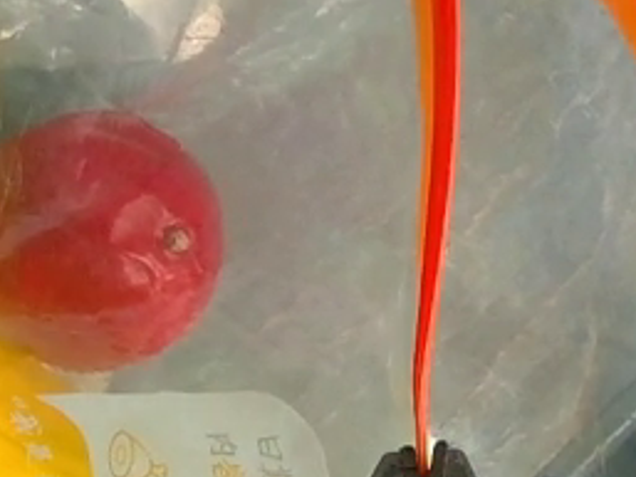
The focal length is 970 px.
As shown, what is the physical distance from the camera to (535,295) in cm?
49.3

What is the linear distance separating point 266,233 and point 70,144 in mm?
119

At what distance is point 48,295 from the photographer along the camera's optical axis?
28.2 centimetres

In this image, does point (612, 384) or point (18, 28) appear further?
point (612, 384)

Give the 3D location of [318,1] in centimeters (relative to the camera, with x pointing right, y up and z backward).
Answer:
(0.1, 9.2, -39.3)

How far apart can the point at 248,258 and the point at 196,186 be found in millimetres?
98

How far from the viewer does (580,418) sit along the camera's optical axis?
0.53 meters

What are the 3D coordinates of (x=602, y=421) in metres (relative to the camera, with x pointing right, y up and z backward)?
(0.163, -0.105, -0.538)

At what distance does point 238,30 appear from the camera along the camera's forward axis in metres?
0.38

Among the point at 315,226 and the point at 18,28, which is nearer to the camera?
the point at 18,28

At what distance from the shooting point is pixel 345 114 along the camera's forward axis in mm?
408

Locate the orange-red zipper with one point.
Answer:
[439,124]

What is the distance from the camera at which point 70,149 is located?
0.946ft

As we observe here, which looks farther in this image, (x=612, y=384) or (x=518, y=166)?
(x=612, y=384)

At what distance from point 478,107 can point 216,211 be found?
0.638 ft

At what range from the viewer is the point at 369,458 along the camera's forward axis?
0.43 metres

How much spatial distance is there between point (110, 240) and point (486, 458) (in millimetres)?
273

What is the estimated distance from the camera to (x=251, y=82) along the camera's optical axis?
0.38 meters
